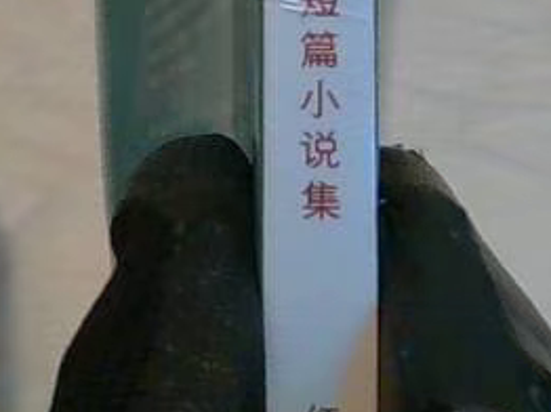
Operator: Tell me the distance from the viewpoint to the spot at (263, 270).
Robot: approximately 7.2 cm
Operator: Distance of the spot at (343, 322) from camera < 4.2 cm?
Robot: nope
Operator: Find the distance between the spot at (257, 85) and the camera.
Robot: approximately 7.4 cm
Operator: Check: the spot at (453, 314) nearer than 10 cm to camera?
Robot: yep
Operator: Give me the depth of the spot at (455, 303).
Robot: approximately 6.8 cm
